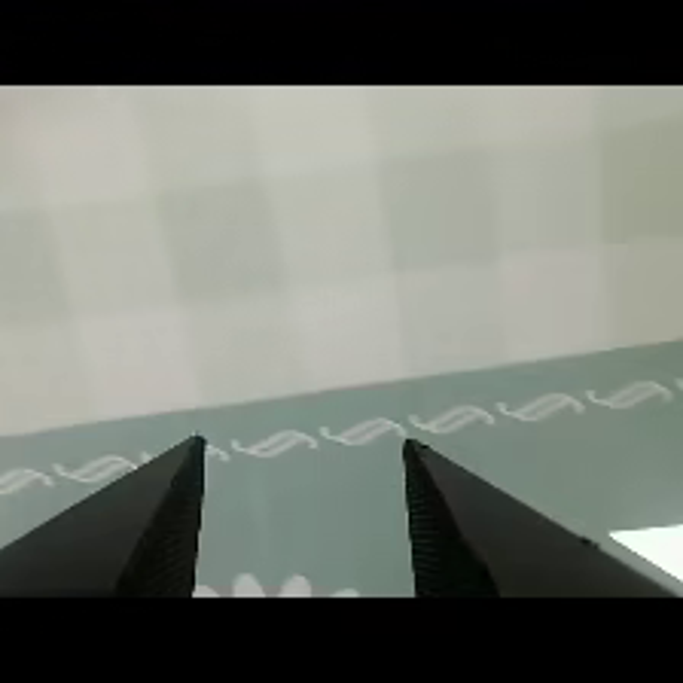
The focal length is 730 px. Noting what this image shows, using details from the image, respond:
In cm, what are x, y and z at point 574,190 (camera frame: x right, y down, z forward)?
(9.4, -6.0, 26.8)

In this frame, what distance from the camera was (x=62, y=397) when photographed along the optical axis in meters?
0.280

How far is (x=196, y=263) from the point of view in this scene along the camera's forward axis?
26.8cm

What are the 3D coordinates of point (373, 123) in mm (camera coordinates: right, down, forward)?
(19, -81, 259)

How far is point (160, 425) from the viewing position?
284mm

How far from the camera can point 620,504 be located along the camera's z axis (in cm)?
30.0

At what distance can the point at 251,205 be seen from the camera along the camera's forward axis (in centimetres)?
26.4

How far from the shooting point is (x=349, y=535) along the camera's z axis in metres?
0.299

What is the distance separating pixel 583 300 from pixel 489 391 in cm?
5.0

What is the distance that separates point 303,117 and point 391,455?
0.436 ft

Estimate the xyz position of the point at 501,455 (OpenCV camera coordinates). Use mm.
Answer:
(73, 41, 293)

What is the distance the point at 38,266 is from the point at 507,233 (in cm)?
17.2

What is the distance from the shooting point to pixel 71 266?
0.875 ft

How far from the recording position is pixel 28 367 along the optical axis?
0.276 metres

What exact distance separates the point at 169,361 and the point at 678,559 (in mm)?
226

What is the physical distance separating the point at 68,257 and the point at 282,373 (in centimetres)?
8.9

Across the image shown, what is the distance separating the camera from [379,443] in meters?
0.290

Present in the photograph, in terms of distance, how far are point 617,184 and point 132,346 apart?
0.620 feet
